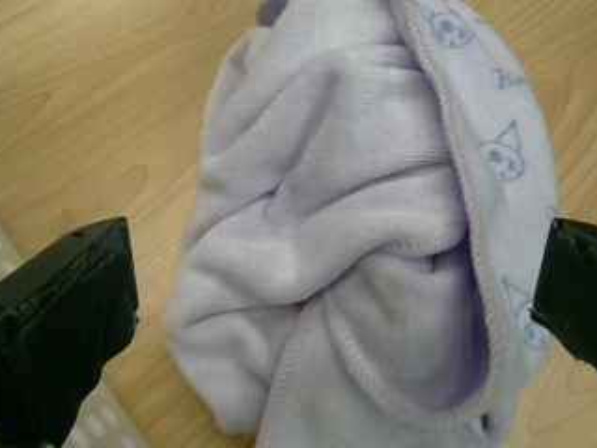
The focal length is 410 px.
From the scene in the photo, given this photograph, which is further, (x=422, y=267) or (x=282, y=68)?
(x=282, y=68)

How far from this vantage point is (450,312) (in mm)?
121

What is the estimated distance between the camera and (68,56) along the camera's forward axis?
0.214 m

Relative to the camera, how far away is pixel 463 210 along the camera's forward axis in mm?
115

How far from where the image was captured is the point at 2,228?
19.2 centimetres

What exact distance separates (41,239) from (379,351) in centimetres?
16.8

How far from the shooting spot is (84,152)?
0.205 meters

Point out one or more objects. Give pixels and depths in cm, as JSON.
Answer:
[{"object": "crumpled towel", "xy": [346, 232], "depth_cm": 13.1}]

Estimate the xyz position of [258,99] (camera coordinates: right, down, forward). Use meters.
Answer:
(-0.015, -0.047, 0.154)

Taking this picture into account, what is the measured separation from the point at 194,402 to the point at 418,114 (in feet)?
0.515

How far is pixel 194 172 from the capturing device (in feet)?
0.684

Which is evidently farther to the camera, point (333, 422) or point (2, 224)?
point (2, 224)

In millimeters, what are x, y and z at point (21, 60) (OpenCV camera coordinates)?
(-146, -86, 210)

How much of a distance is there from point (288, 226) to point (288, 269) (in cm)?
2.1

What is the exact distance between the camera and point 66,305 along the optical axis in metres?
0.065

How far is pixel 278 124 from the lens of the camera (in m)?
0.148

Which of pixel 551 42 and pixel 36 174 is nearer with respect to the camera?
pixel 36 174

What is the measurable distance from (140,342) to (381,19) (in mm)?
171
